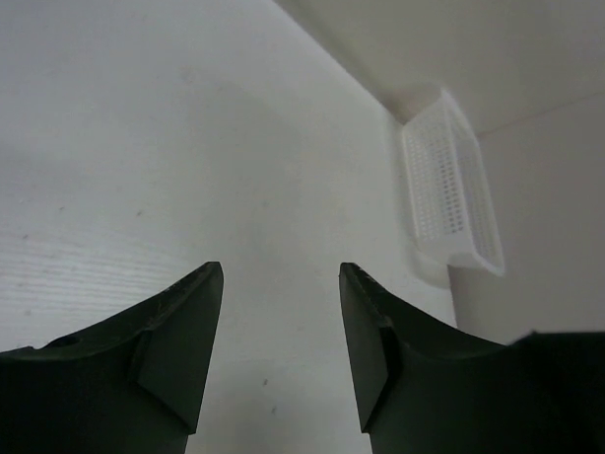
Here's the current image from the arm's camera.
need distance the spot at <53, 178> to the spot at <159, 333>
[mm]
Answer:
Approx. 221 millimeters.
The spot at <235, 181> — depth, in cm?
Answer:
Approx. 38.4 centimeters.
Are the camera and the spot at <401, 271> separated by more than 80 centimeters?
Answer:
No.
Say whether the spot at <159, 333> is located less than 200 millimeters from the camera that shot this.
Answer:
Yes.
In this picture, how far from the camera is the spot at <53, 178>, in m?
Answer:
Approx. 0.249 meters.
